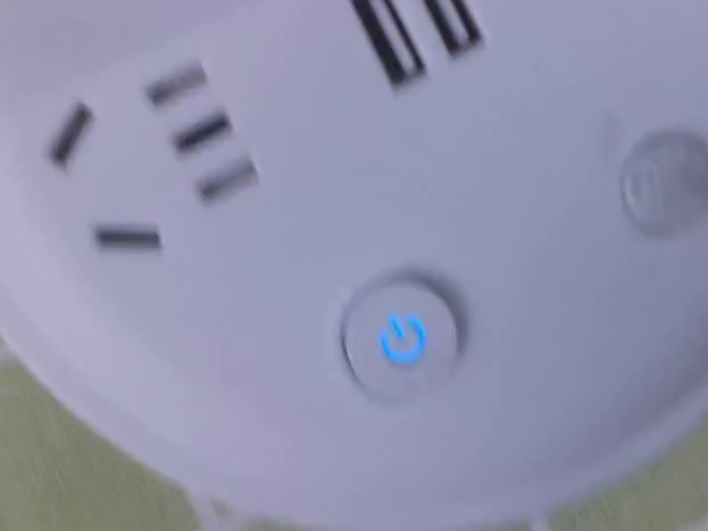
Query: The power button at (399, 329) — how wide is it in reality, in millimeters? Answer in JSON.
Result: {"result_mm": 15}
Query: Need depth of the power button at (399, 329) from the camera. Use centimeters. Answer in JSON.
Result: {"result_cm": 13.6}
